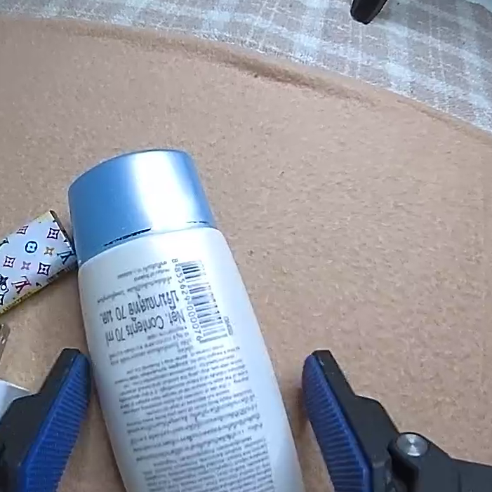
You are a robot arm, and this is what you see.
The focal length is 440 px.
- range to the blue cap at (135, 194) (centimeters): 12.3
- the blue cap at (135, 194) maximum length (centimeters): 4.1
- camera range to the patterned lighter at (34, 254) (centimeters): 13.6
